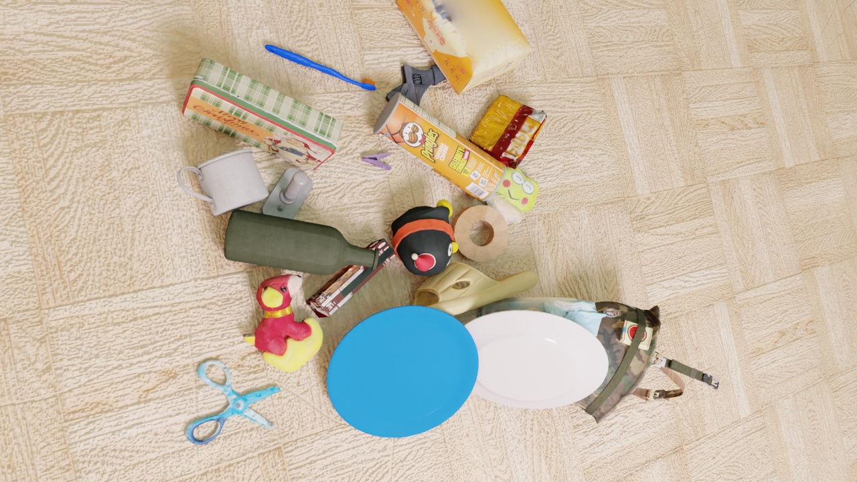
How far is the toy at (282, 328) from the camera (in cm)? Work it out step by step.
Endpoints: (285, 274), (285, 372)
Actual size ≈ 13.7 cm
Size in the image = 372 - 274 = 98 px
Focal length ≈ 610 px
Depth = focal length · actual size / size in the image = 610 · 13.7 / 98 = 85.3 cm
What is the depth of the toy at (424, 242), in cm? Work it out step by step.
Endpoints: (424, 206), (424, 276)
Actual size ≈ 10.7 cm
Size in the image = 276 - 206 = 70 px
Depth = focal length · actual size / size in the image = 610 · 10.7 / 70 = 93.2 cm
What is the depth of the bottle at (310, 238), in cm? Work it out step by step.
Endpoints: (225, 233), (376, 260)
Actual size ≈ 21.4 cm
Size in the image = √((376 - 225)² + (260 - 233)²) = 153 px
Depth = focal length · actual size / size in the image = 610 · 21.4 / 153 = 85.3 cm
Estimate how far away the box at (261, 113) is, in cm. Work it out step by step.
Endpoints: (190, 83), (336, 148)
Actual size ≈ 22.2 cm
Size in the image = √((336 - 190)² + (148 - 83)²) = 160 px
Depth = focal length · actual size / size in the image = 610 · 22.2 / 160 = 84.6 cm
